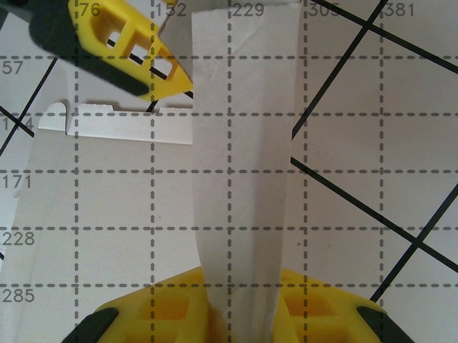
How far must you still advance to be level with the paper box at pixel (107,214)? About 112 mm.
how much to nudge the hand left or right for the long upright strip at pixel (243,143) Right by 1 mm.
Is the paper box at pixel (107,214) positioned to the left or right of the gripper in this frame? Left.
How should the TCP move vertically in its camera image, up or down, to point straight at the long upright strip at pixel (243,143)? Up.
